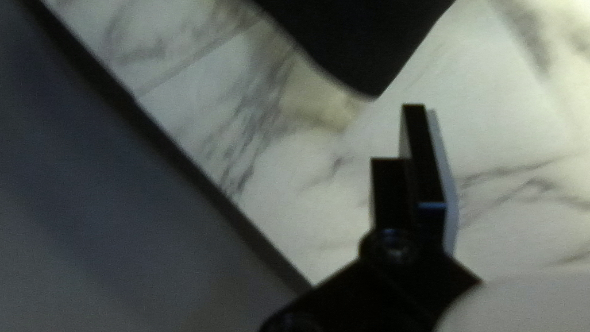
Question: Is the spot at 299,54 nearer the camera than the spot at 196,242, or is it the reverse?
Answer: spot at 299,54

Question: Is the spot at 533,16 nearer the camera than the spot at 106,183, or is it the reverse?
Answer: spot at 533,16

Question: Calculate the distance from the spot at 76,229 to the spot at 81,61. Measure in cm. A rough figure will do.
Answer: 7

